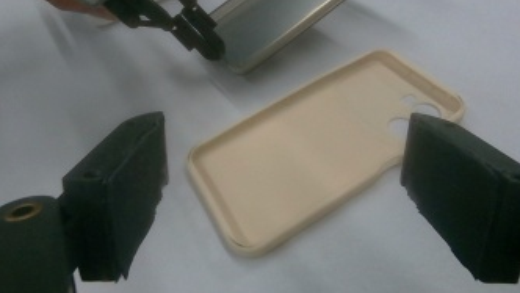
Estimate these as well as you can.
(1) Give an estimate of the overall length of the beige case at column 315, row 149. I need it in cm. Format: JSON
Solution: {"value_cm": 17.1}
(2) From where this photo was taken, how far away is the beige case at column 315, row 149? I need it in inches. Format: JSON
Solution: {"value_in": 8.5}
